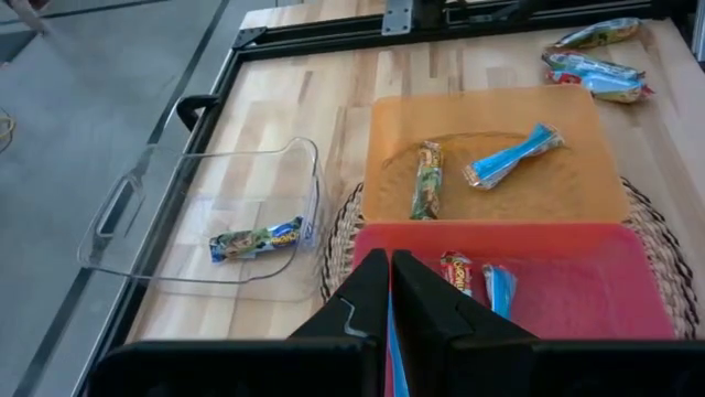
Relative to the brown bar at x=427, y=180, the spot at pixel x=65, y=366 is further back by 97.2 cm.
